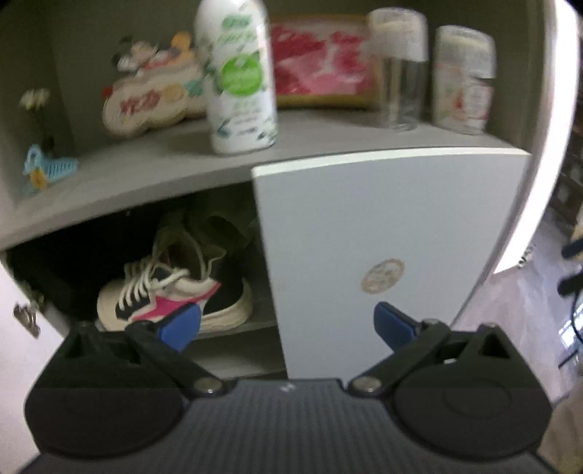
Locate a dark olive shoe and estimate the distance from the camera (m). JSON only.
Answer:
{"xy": [215, 226], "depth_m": 0.412}

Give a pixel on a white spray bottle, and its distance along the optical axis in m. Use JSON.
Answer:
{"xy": [237, 76], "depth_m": 0.188}

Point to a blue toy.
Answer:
[44,169]

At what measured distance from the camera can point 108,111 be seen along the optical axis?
1.032 ft

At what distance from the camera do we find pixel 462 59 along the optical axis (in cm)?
21.8

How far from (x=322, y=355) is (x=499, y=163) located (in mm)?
392

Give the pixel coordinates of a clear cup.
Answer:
(399, 69)

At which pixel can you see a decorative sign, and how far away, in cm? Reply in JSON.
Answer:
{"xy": [149, 98], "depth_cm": 31.9}

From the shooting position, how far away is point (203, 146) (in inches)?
10.12

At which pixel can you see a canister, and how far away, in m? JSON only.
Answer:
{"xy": [465, 80], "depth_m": 0.232}

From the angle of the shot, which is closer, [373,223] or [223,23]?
[223,23]

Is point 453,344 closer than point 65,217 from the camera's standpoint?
Yes

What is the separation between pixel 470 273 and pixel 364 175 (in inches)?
12.36

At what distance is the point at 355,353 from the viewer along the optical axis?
17.80 inches

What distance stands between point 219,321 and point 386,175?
0.265 meters

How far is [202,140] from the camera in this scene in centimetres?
27.4

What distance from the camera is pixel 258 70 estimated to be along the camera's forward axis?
192 millimetres

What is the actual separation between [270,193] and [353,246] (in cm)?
11.0

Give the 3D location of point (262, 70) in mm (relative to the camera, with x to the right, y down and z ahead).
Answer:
(-24, -147, 195)

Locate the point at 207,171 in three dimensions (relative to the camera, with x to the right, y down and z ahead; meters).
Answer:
(-0.069, -0.061, 0.212)

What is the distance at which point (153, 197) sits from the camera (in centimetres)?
21.0

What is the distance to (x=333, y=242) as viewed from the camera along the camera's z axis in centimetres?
26.6

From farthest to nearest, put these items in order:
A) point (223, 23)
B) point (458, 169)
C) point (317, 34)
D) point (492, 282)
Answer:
point (492, 282) → point (317, 34) → point (458, 169) → point (223, 23)
